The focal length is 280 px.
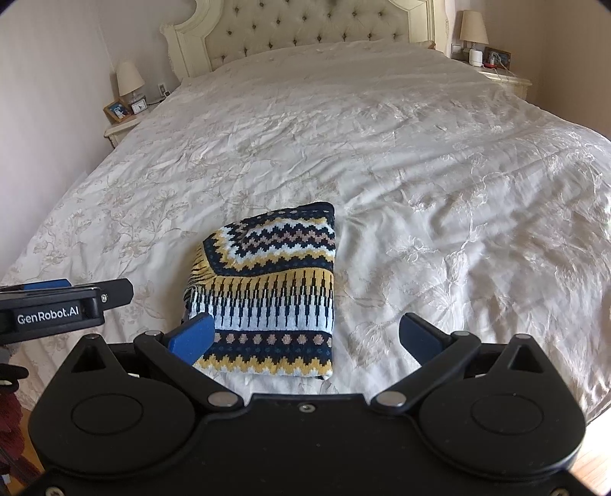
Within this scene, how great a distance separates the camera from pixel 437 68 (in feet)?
3.431

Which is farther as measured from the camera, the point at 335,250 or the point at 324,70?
the point at 324,70

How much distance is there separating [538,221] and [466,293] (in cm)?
20.6

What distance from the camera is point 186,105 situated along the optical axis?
3.814 ft

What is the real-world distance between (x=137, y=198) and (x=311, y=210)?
1.588ft

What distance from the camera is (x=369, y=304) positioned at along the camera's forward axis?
0.364 m

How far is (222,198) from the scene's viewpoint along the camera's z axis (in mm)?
580

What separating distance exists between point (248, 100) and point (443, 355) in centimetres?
119.1

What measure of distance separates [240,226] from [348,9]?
167.9cm

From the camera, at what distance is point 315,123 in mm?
759

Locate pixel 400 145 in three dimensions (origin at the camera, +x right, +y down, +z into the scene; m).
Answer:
(0.216, -0.249, 0.622)

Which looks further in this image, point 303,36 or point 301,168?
point 303,36

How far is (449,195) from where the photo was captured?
1.548ft

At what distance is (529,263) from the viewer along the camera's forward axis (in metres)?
0.337

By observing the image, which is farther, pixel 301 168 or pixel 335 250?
pixel 301 168

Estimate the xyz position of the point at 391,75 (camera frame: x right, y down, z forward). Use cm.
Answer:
(35.4, -74.9, 102.0)

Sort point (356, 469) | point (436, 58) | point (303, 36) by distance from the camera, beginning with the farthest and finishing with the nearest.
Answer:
1. point (303, 36)
2. point (436, 58)
3. point (356, 469)

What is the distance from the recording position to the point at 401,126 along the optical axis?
700mm

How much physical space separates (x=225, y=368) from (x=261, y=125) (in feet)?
2.415

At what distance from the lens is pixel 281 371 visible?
29.6cm

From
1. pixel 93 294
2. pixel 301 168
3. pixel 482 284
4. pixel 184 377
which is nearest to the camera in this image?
pixel 184 377

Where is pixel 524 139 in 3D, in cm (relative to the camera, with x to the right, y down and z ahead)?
(49.2, -25.5, 47.6)

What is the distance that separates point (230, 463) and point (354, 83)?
47.96 inches
